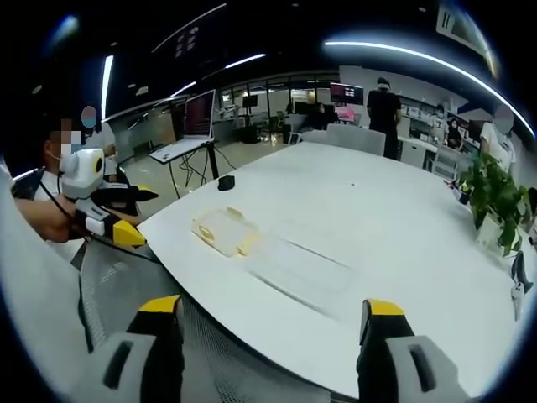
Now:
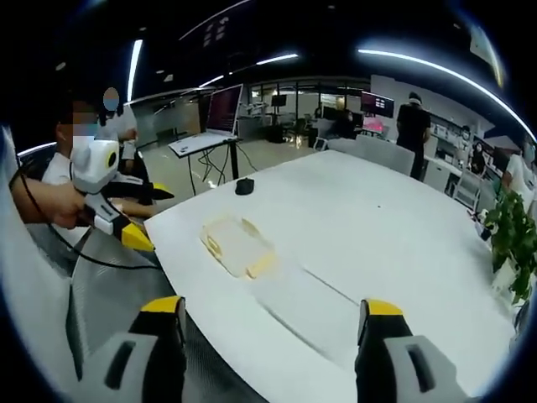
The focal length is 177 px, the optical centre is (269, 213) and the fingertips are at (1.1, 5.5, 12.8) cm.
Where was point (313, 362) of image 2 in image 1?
[310, 319]
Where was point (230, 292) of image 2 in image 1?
[225, 270]
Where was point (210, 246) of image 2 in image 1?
[202, 234]
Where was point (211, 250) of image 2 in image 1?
[203, 238]
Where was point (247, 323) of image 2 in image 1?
[245, 294]
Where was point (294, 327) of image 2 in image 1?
[288, 290]
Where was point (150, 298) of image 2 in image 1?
[148, 297]
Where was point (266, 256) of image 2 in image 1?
[252, 235]
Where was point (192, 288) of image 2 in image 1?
[191, 274]
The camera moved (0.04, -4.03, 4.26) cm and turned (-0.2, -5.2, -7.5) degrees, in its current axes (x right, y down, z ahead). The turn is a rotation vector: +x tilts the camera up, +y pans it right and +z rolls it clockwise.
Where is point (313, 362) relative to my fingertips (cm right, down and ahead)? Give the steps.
Match in image 1: (310, 319)
Lens distortion: too large to triangulate
Depth ≈ 17.5 cm
Right of the camera ≈ 6.1 cm
Down from the camera ≈ 20.6 cm
From the fingertips = (right, down, depth) - fingertips = (6.1, 20.6, 17.5) - (1.1, 5.5, 12.8) = (5.0, 15.1, 4.7) cm
Between the fingers? no
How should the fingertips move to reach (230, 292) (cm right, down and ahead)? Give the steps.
Match in image 1: (225, 270)
Lens distortion: too large to triangulate
Depth ≈ 28.1 cm
Right of the camera ≈ -6.8 cm
Down from the camera ≈ 13.7 cm
From the fingertips = (right, down, depth) - fingertips = (-6.8, 13.7, 28.1) - (1.1, 5.5, 12.8) = (-7.9, 8.2, 15.3) cm
Between the fingers? no
